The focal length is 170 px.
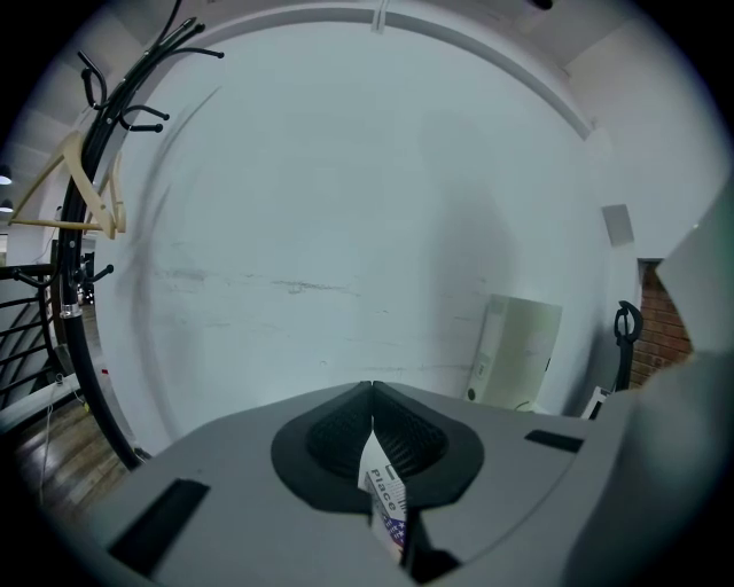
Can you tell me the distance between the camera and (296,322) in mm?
314

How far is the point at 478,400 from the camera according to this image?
0.316m

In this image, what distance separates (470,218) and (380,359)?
14.18 inches

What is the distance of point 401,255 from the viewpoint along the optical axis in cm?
32.2

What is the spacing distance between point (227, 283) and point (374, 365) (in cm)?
34.3

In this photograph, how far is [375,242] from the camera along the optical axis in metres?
0.315

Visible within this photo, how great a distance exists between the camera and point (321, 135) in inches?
11.09

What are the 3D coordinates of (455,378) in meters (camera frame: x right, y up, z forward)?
(0.205, -0.201, 0.364)

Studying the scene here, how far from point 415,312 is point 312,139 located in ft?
1.380

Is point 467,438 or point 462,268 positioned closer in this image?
point 467,438

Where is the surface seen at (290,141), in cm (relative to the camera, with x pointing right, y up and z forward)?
(-16.5, 32.3, 27.6)

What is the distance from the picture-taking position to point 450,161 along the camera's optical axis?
1.033 feet

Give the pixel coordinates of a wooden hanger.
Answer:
[86, 194]

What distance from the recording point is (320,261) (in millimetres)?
308

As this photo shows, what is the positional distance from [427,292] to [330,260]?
0.196 meters

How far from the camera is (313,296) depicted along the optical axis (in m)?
0.313

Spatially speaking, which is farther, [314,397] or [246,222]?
[246,222]

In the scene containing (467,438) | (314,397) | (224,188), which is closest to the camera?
(467,438)
